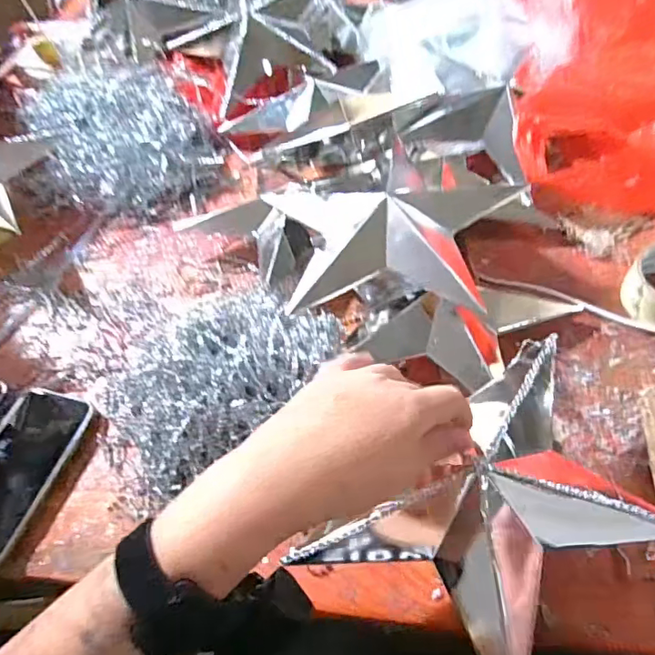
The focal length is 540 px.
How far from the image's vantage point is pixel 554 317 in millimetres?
510

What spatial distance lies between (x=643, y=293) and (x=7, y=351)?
64.3cm

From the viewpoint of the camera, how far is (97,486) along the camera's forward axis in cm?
48.5

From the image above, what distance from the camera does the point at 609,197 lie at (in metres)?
0.59

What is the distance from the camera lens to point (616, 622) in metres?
0.37

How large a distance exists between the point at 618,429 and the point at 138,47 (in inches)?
32.34

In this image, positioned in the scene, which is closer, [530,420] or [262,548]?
[262,548]

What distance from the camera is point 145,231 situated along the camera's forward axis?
0.68m

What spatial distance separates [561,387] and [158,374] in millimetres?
354

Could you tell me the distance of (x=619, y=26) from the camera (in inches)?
24.85

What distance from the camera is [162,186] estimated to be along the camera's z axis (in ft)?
2.30

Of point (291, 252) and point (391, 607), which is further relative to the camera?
point (291, 252)

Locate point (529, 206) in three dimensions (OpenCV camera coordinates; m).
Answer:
(0.222, -0.130, 0.590)

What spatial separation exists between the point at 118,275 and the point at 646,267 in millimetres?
576

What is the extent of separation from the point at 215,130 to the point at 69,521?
1.746 ft

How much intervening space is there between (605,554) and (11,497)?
0.51 meters

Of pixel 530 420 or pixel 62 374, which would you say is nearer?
pixel 530 420

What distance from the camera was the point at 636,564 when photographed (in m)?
0.38

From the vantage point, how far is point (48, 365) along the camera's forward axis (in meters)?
0.57

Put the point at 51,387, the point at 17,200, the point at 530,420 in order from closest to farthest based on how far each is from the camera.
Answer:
the point at 530,420 < the point at 51,387 < the point at 17,200

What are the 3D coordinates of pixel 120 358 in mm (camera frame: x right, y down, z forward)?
(-214, 35, 571)

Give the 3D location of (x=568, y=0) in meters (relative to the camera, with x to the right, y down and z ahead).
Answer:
(0.311, -0.418, 0.702)

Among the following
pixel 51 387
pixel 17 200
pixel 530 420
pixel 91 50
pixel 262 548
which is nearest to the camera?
pixel 262 548
